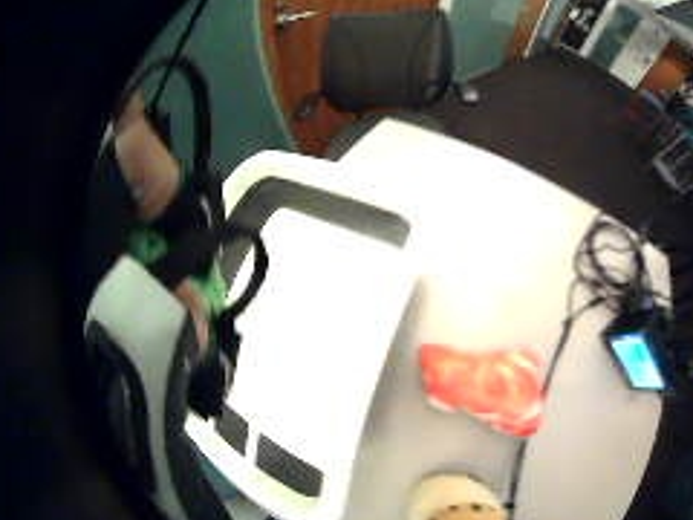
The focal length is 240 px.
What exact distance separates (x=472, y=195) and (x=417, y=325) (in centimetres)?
22.5

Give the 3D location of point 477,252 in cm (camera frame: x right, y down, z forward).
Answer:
(18.3, -1.0, 29.7)

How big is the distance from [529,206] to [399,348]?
0.972 feet

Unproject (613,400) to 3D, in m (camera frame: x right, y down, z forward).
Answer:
(0.330, 0.216, 0.132)

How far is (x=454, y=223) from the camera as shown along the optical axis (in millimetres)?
329

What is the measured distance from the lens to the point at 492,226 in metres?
0.300

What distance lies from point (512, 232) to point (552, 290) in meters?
0.107

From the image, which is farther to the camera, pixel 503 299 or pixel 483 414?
pixel 503 299

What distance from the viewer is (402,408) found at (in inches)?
10.56

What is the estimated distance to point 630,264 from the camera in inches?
6.57

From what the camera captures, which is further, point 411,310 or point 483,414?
point 411,310

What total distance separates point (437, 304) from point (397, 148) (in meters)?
0.312

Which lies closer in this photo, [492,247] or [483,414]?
[483,414]

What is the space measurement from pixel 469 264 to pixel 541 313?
12.4cm

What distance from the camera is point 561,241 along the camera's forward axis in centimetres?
24.1

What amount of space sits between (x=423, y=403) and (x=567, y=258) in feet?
0.962

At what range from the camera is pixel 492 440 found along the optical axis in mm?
201

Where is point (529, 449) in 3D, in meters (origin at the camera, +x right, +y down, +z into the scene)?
(0.197, 0.259, 0.174)

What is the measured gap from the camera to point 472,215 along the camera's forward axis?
1.055ft

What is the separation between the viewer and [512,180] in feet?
1.019

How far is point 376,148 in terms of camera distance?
1.474 ft
